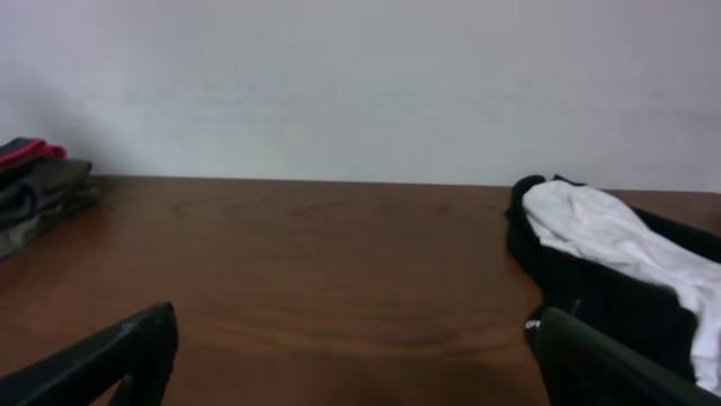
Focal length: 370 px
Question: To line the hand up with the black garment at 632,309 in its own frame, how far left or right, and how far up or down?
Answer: Right by 0.257 metres and down by 0.162 metres.

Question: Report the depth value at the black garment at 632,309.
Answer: Approx. 0.340 metres.

